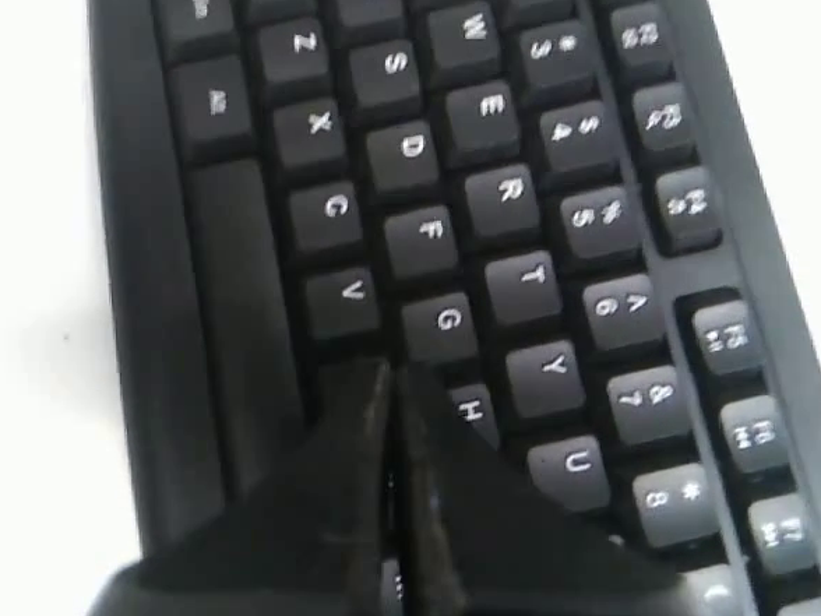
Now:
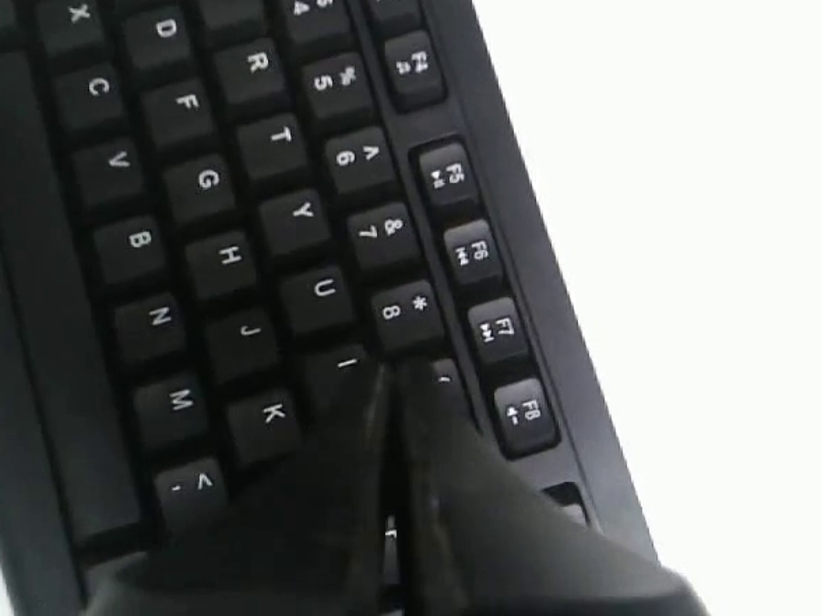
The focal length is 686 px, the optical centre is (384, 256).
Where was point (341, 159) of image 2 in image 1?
[601, 308]
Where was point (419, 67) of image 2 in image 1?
[693, 209]
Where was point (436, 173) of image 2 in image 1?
[712, 335]
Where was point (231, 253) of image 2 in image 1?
[471, 406]
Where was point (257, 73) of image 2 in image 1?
[509, 202]
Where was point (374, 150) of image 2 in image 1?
[641, 300]
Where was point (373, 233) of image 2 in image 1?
[636, 399]
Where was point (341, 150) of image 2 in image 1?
[601, 297]
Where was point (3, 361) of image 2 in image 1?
[208, 505]
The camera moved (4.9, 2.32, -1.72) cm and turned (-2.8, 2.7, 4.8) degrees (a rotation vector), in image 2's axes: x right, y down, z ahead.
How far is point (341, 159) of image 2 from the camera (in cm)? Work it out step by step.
Same point in image 1: (601, 308)
Lens distortion: small
Corrected for the turn = (601, 308) rotated by (2.8, -2.7, -4.8) degrees = (568, 257)
Shift in x = 568 - 341 = 227 px
Pixels from centre = 568 - 384 = 184 px
Depth = (focal length * move right - pixels from centre * move ahead) / shift = (686 * 4.9 - 184 * (-1.72)) / 227 = (3361.4 - (-316.48)) / 227 = 3677.88 / 227 = 16.2 cm
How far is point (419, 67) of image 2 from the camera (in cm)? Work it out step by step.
Same point in image 1: (693, 209)
Lens distortion: small
Corrected for the turn = (693, 209) rotated by (2.8, -2.7, -4.8) degrees = (650, 152)
Shift in x = 650 - 419 = 231 px
Pixels from centre = 650 - 384 = 266 px
Depth = (focal length * move right - pixels from centre * move ahead) / shift = (686 * 4.9 - 266 * (-1.72)) / 231 = (3361.4 - (-457.52)) / 231 = 3818.92 / 231 = 16.5 cm
